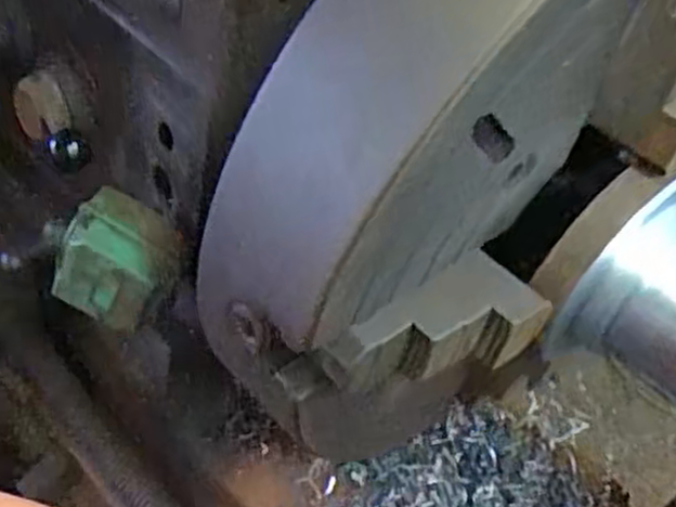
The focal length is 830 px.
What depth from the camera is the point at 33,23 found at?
0.707 m

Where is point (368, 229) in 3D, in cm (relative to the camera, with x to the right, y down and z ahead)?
(1.6, -1.3, 46.0)

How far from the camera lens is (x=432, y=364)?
1.843 feet

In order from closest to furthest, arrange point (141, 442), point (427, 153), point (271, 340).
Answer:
point (427, 153) < point (271, 340) < point (141, 442)

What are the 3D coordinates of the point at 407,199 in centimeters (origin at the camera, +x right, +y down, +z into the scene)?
(3.7, -2.9, 46.7)

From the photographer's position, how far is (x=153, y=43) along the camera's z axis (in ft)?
2.157

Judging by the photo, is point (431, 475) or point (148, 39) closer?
point (148, 39)

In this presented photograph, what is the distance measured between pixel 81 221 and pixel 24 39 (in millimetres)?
220

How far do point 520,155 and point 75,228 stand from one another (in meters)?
0.331

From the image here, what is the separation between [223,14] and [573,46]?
0.249 meters

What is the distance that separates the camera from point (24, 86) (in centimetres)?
73.0

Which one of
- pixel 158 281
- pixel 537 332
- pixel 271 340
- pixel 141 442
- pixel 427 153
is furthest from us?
pixel 141 442

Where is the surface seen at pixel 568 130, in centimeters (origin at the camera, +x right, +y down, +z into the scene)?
(14.5, -7.8, 56.5)

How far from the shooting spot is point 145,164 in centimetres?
75.2

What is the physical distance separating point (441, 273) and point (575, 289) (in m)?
0.091

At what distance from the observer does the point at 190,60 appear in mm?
658

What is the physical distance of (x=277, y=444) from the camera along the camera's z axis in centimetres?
84.4

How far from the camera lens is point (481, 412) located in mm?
917

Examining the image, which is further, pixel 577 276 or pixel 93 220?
pixel 93 220

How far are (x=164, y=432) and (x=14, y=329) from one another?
19.5 cm

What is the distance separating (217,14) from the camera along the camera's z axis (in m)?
0.610

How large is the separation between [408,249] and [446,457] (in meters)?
0.424

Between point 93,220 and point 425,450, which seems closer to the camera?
point 93,220
